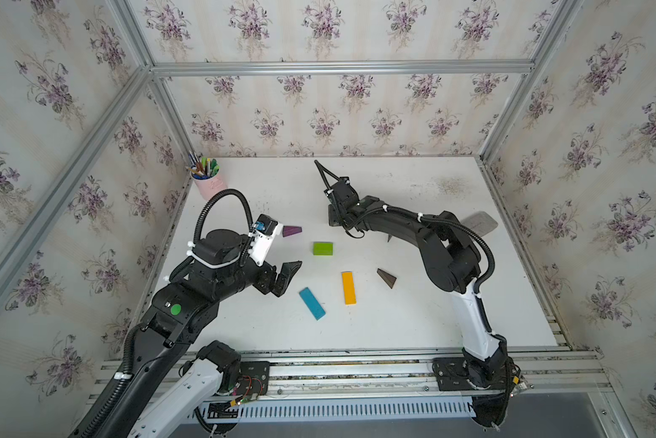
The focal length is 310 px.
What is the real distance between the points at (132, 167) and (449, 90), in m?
1.039
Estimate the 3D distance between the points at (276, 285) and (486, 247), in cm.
38.3
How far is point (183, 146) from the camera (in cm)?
116.4
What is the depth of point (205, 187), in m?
1.021
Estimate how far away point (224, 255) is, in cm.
48.6
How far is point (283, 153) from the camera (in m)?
1.243
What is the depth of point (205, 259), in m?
0.475
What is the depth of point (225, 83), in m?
1.027
